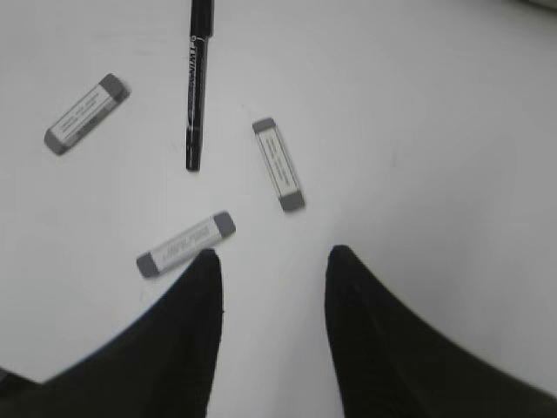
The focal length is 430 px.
If you cut the picture in two and binned the half without the eraser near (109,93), which half, left or right, did you bin?
right
Measuring sideways from the eraser, which edge of the frame, left or right, could a ruler reach only in the longest distance?
right
